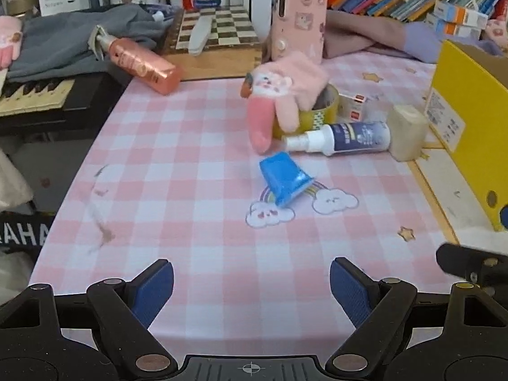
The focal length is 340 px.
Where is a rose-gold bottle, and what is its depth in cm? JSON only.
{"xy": [141, 66], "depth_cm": 41.2}
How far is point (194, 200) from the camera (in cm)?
29.8
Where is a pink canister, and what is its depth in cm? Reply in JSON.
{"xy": [300, 12], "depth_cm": 44.3}
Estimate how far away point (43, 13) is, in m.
0.640
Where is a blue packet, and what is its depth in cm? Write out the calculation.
Location: (285, 179)
Opposite edges: (268, 189), (296, 163)
Size in pixels = sqrt((296 - 268)**2 + (189 - 163)**2) = 38 px
Actual size ~ 3.4 cm
Distance from the camera = focal length * actual size / size in pixels = 340 * 3.4 / 38 = 30.4 cm
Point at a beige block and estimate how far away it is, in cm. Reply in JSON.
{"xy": [408, 132], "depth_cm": 32.2}
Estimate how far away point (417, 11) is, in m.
0.655
